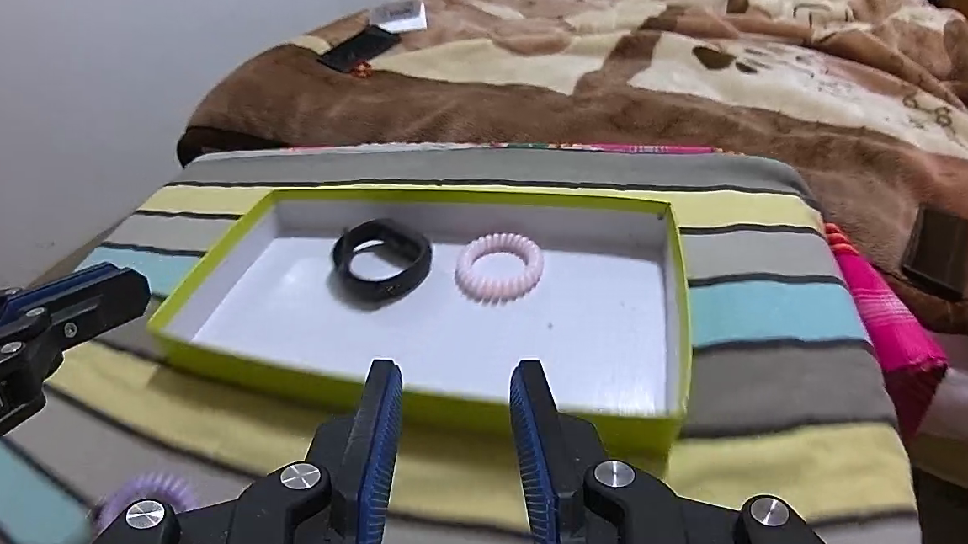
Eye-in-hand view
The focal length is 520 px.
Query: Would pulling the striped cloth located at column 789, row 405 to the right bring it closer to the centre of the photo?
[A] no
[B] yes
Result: A
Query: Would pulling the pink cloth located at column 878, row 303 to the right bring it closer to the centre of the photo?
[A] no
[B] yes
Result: A
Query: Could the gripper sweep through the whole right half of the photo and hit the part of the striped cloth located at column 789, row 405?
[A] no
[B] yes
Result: B
